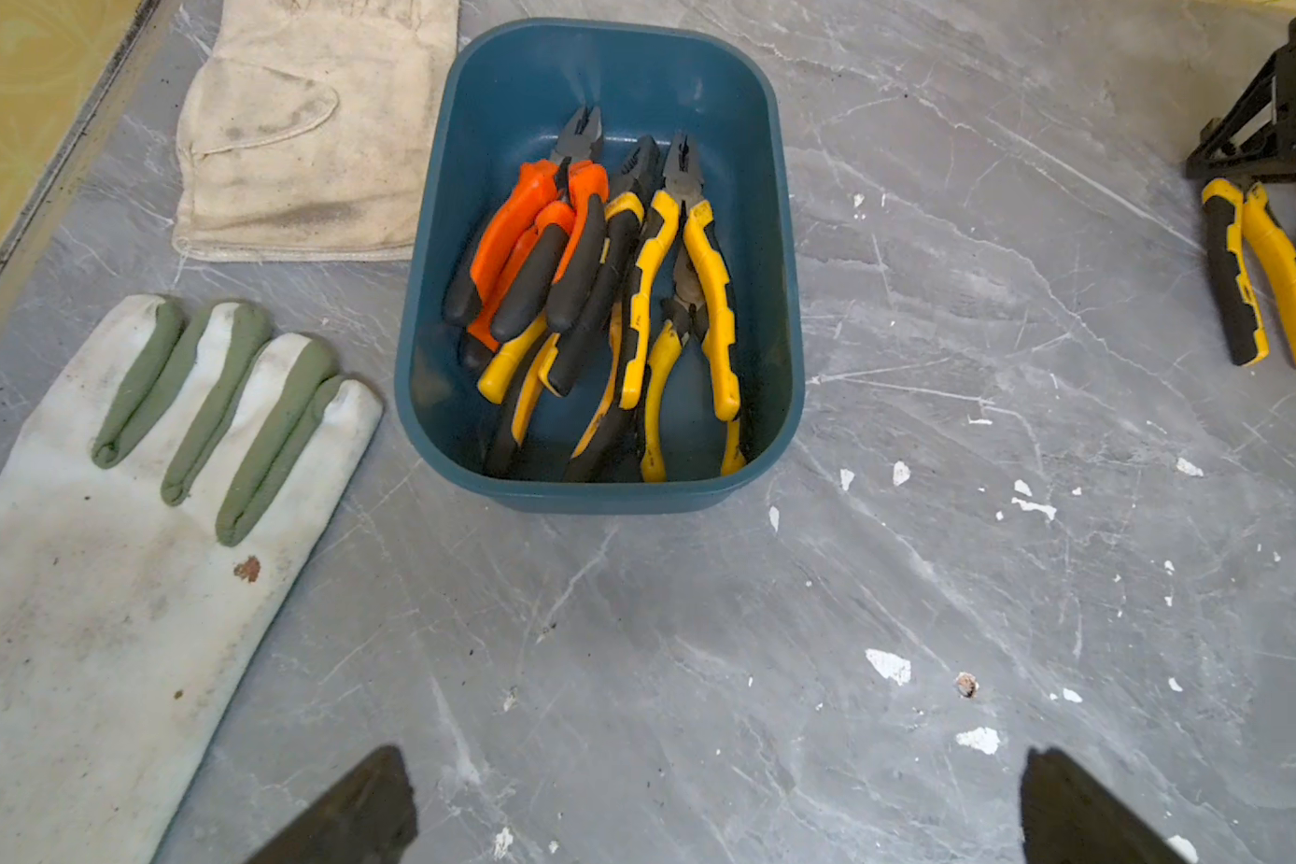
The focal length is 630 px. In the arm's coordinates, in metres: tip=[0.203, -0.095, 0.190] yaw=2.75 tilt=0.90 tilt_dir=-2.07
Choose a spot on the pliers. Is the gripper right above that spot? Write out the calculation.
Pliers: pixel (638, 304)
Going straight down, the gripper lands at: (650, 751)
Error right in the image ≈ -0.013 m
Error up in the image ≈ 0.179 m
Image right, in the arm's axes = (cos(yaw), sin(yaw)) = (cos(2.75), sin(2.75)) = (-0.924, 0.382)
Image up, in the arm's axes = (-sin(yaw), cos(yaw)) = (-0.382, -0.924)
Move = error right × image right + error up × image up = -0.013 × (-0.924, 0.382) + 0.179 × (-0.382, -0.924) = (-0.056, -0.170) m
Target = tip + move = (0.203, -0.095) + (-0.056, -0.170) = (0.147, -0.265) m
Length of the move = √((-0.056)² + (-0.170)²) = 0.179 m
Lined up (within 0.02 m)? 0.179 ≥ 0.02, so no
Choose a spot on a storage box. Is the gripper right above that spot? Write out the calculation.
Storage box: pixel (596, 491)
Going straight down, the gripper lands at: (650, 751)
Error right in the image ≈ -0.026 m
Error up in the image ≈ 0.083 m
Image right, in the arm's axes = (cos(yaw), sin(yaw)) = (cos(2.75), sin(2.75)) = (-0.924, 0.382)
Image up, in the arm's axes = (-sin(yaw), cos(yaw)) = (-0.382, -0.924)
Move = error right × image right + error up × image up = -0.026 × (-0.924, 0.382) + 0.083 × (-0.382, -0.924) = (-0.008, -0.087) m
Target = tip + move = (0.203, -0.095) + (-0.008, -0.087) = (0.195, -0.182) m
Length of the move = √((-0.008)² + (-0.087)²) = 0.087 m
Lined up (within 0.02 m)? 0.087 ≥ 0.02, so no
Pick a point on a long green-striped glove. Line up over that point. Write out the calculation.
Long green-striped glove: pixel (49, 663)
Going straight down, the gripper lands at: (650, 751)
Error right in the image ≈ -0.232 m
Error up in the image ≈ 0.031 m
Image right, in the arm's axes = (cos(yaw), sin(yaw)) = (cos(2.75), sin(2.75)) = (-0.924, 0.382)
Image up, in the arm's axes = (-sin(yaw), cos(yaw)) = (-0.382, -0.924)
Move = error right × image right + error up × image up = -0.232 × (-0.924, 0.382) + 0.031 × (-0.382, -0.924) = (0.203, -0.117) m
Target = tip + move = (0.203, -0.095) + (0.203, -0.117) = (0.406, -0.212) m
Length of the move = √(0.203² + (-0.117)²) = 0.234 m
Already lined up (within 0.02 m)? 0.234 ≥ 0.02, so no
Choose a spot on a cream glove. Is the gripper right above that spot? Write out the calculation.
Cream glove: pixel (312, 80)
Going straight down, the gripper lands at: (650, 751)
Error right in the image ≈ -0.208 m
Error up in the image ≈ 0.332 m
Image right, in the arm's axes = (cos(yaw), sin(yaw)) = (cos(2.75), sin(2.75)) = (-0.924, 0.382)
Image up, in the arm's axes = (-sin(yaw), cos(yaw)) = (-0.382, -0.924)
Move = error right × image right + error up × image up = -0.208 × (-0.924, 0.382) + 0.332 × (-0.382, -0.924) = (0.065, -0.386) m
Target = tip + move = (0.203, -0.095) + (0.065, -0.386) = (0.268, -0.481) m
Length of the move = √(0.065² + (-0.386)²) = 0.391 m
Lined up (within 0.02 m)? 0.391 ≥ 0.02, so no
